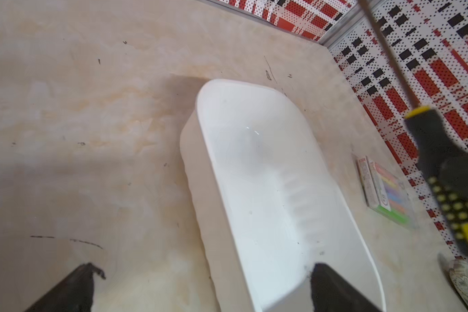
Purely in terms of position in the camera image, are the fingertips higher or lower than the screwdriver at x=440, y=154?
lower
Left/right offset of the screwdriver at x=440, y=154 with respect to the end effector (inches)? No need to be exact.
6 in to the right
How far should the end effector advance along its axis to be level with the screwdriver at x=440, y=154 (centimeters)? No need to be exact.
7 cm
